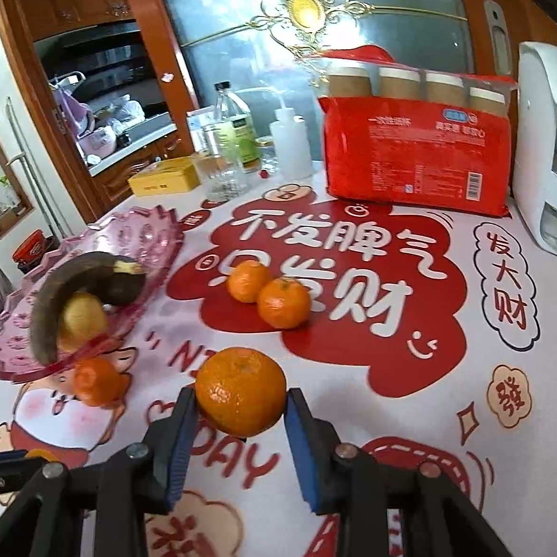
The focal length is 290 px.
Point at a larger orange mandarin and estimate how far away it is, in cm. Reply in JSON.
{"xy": [240, 391], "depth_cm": 10.6}
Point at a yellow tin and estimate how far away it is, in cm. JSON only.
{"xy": [163, 176], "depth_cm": 53.5}
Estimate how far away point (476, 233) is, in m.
0.270
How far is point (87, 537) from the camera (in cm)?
15.7
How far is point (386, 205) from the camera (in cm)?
34.8
